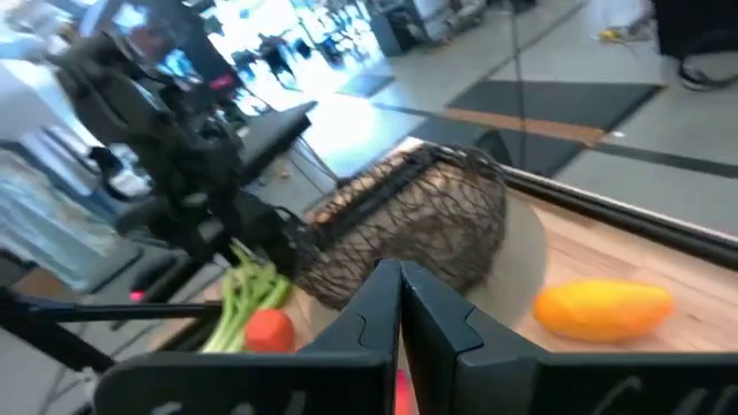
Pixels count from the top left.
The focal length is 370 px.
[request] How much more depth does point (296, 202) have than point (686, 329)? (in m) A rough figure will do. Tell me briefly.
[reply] 2.7 m behind.
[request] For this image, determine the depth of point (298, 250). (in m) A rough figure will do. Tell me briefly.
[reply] Maybe 0.7 m.
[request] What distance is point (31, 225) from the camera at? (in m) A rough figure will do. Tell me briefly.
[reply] Its depth is about 4.1 m.
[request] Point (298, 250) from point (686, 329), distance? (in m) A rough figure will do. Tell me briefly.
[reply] 0.6 m
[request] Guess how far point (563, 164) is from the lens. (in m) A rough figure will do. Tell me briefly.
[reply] I'd say 1.9 m.
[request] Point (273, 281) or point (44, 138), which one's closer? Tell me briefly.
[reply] Point (273, 281) is closer to the camera.
